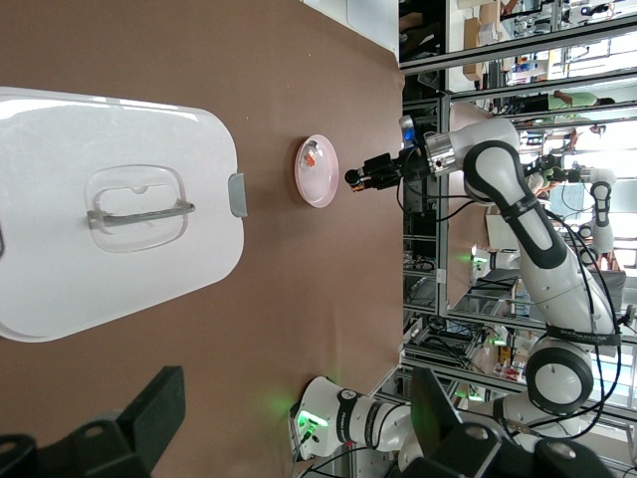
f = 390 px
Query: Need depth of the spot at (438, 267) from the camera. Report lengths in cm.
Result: 215.0 cm
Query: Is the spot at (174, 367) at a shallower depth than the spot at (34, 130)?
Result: yes
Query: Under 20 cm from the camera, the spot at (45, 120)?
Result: no
